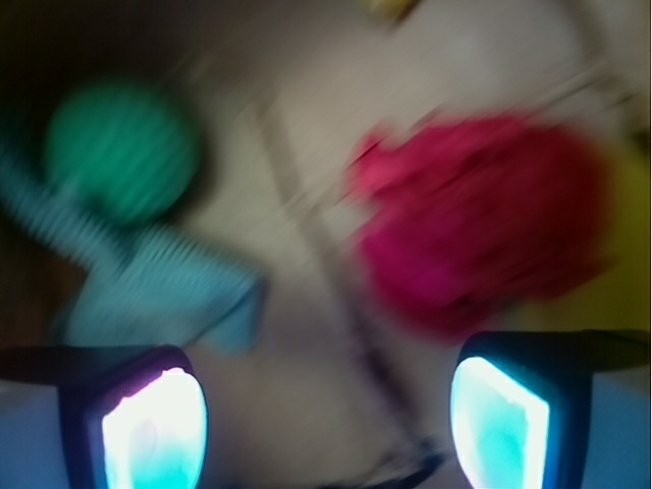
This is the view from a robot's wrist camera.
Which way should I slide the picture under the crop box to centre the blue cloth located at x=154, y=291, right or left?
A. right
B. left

A.

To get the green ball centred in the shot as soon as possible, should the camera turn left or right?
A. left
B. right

A.

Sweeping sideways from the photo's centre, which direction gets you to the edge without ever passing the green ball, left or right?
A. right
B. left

A.

